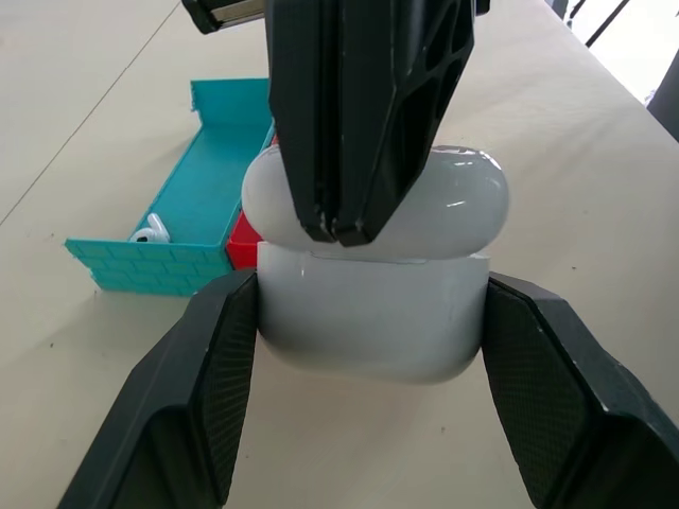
Operator: Work out how far the spot at <467, 282> is from the camera's viewpoint. In meters, please. Leave out the unit.
Robot: 0.085
Operator: Estimate the distance between the camera and the spot at <228, 344>. In meters, please. Leave out the unit.
Robot: 0.073
Operator: Looking at this photo, would you say the white case near <371, 319> is nearer to the camera than the spot at <347, 33>? Yes or no?
Robot: No
Operator: Give me the range from the camera to the spot at <298, 311>. In meters, please. Leave out the unit.
Robot: 0.088
